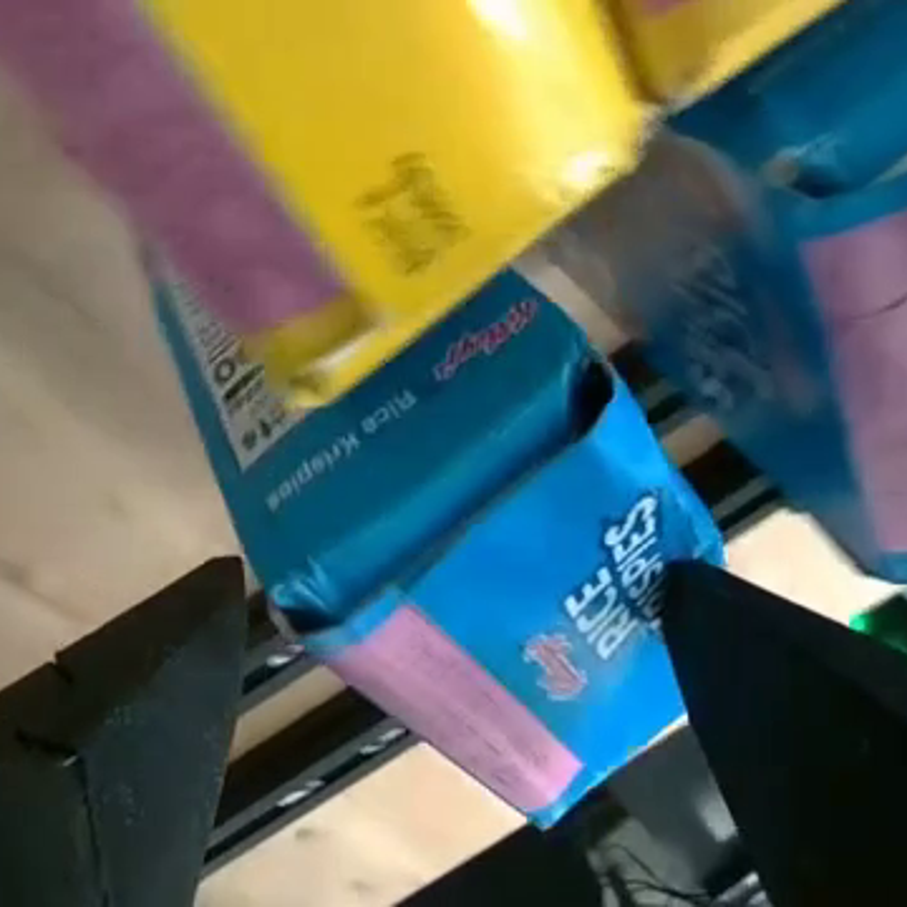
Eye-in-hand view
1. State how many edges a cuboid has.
A cuboid has 12 edges.
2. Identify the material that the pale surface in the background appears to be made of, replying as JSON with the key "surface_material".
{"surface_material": "wood"}
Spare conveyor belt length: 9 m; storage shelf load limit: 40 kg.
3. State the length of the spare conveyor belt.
The spare conveyor belt is 9 m long.
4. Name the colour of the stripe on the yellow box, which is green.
The stripe on the yellow box is pinkish purple, not green.
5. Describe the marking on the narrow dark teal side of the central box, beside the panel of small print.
Red script logo and small white lettering
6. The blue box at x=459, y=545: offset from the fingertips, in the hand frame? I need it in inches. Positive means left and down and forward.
+0.2, -0.6, -0.6
